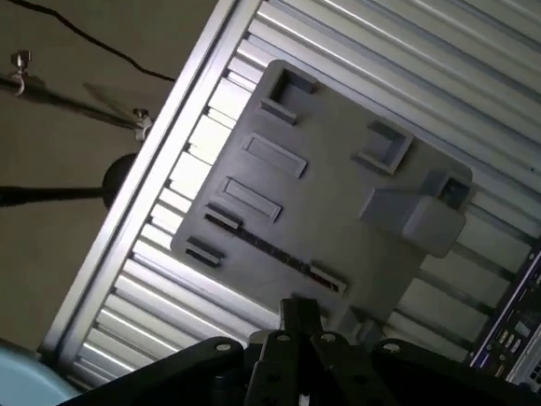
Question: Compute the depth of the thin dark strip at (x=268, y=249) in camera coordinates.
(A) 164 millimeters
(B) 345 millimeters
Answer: B

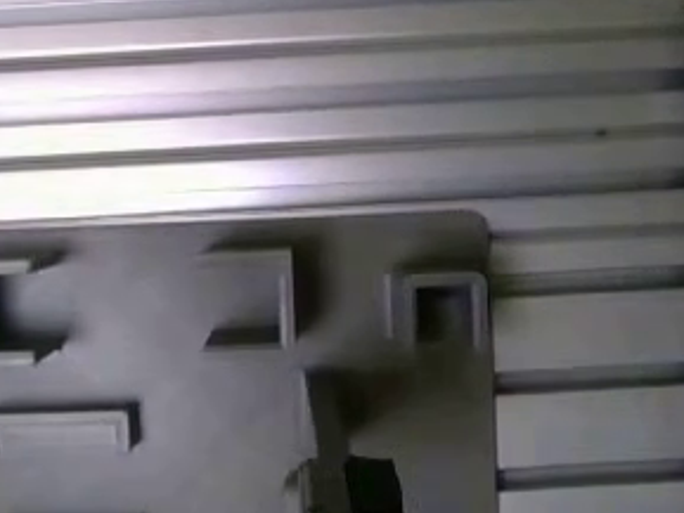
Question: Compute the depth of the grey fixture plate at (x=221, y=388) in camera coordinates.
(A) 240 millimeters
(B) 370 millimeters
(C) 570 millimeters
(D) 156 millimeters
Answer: B

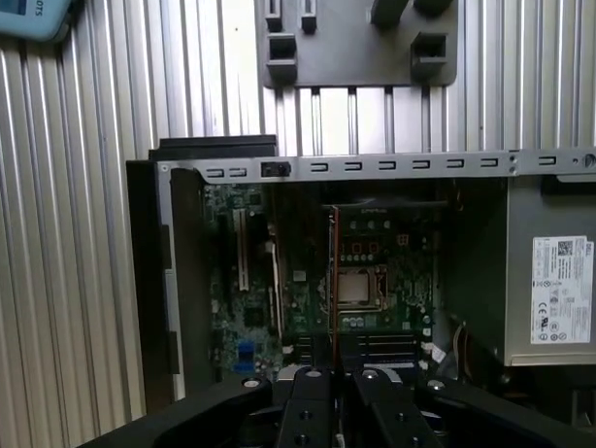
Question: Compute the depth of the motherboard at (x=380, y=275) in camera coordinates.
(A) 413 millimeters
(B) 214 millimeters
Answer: A

